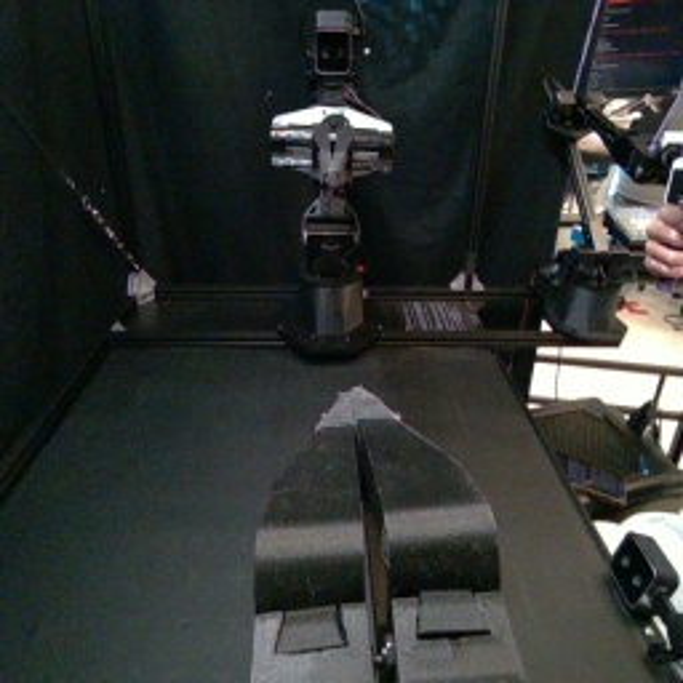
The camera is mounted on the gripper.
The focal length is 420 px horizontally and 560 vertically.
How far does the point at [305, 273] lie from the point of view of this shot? About 80.8 cm.
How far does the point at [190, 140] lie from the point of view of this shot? About 88.3 cm.
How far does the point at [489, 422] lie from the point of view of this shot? About 66.6 cm.
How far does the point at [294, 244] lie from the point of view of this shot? About 96.5 cm.
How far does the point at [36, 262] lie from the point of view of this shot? About 62.4 cm.
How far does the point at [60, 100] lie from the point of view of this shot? About 68.6 cm.
